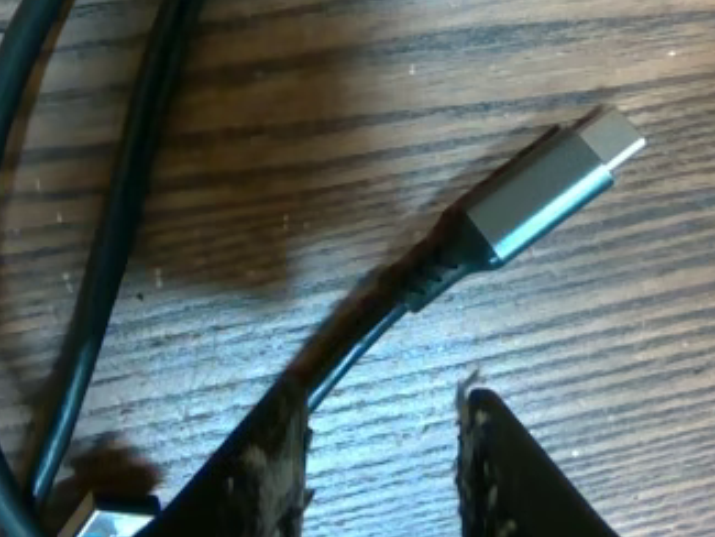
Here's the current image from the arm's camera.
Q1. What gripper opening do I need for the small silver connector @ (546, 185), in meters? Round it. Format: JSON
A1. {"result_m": 0.01}

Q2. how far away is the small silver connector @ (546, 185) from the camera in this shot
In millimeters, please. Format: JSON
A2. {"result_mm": 106}

